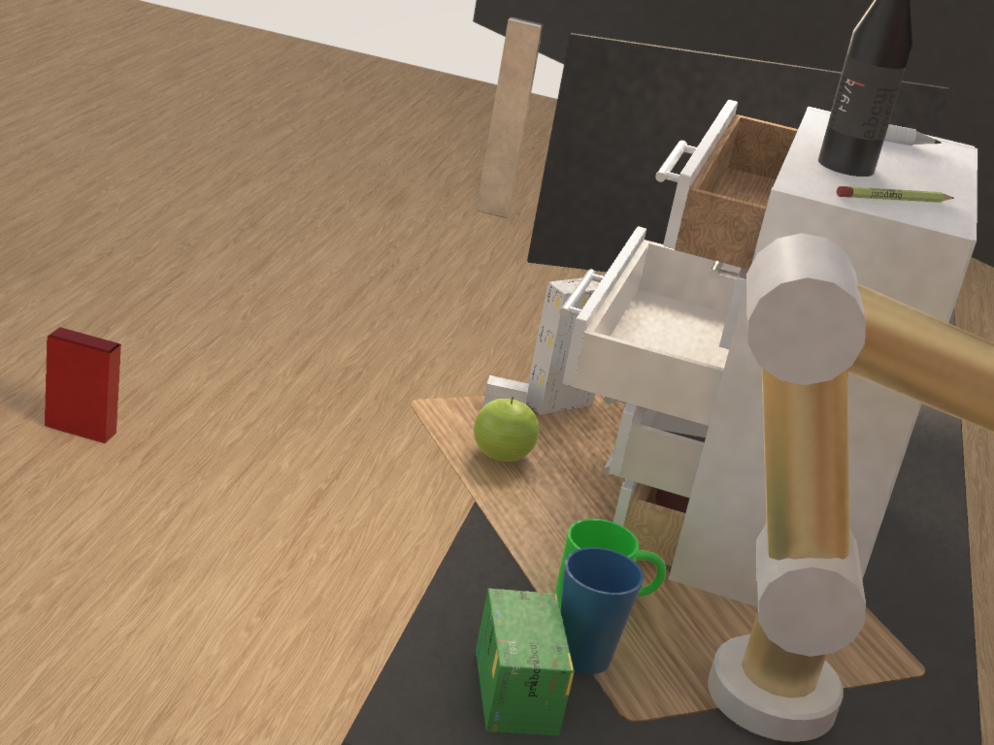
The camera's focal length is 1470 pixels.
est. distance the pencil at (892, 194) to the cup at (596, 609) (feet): 1.7
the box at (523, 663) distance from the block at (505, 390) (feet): 2.0
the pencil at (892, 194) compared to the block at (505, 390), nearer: pencil
